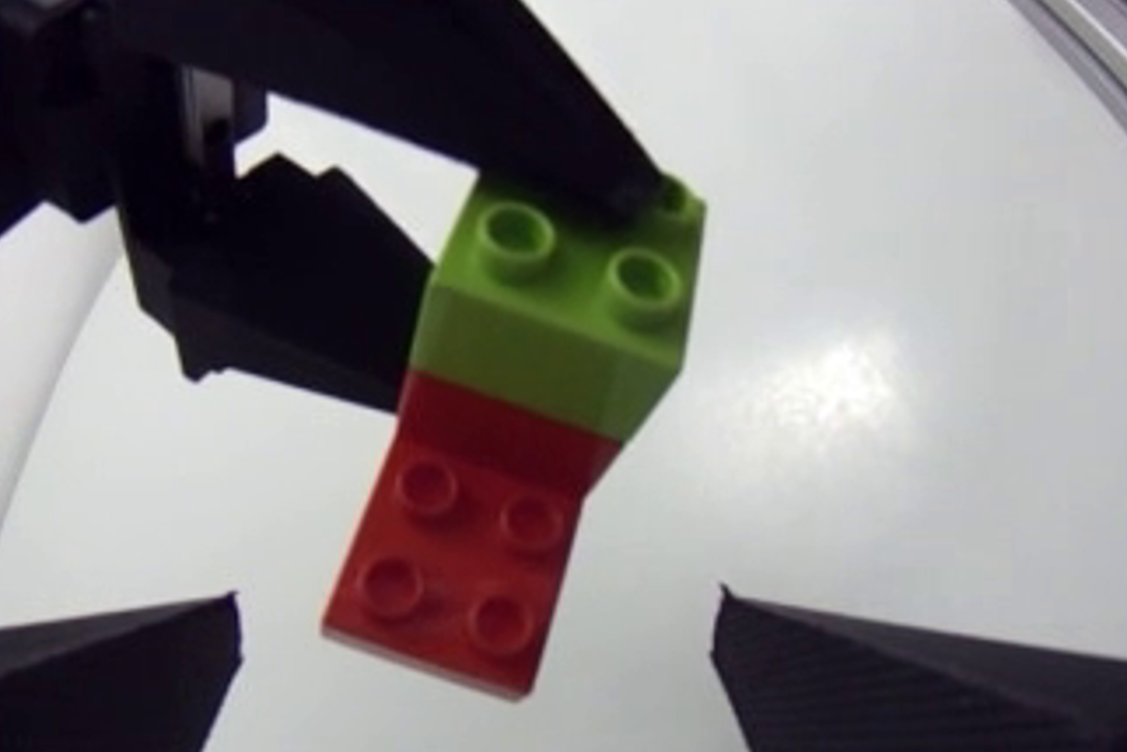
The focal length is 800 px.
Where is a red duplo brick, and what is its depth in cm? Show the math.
Pixel: (449, 585)
Edges: (423, 664), (495, 467)
Size in pixels = √((495 - 423)² + (664 - 467)²) = 210 px
Actual size ≈ 3.0 cm
Depth = focal length × actual size / size in pixels = 800 × 3.0 / 210 = 11.4 cm
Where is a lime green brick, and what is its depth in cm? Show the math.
Pixel: (558, 306)
Edges: (448, 240), (689, 325)
Size in pixels = √((689 - 448)² + (325 - 240)²) = 256 px
Actual size ≈ 3.0 cm
Depth = focal length × actual size / size in pixels = 800 × 3.0 / 256 = 9.4 cm
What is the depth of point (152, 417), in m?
0.55
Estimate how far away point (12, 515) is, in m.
0.66
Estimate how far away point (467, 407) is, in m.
0.11
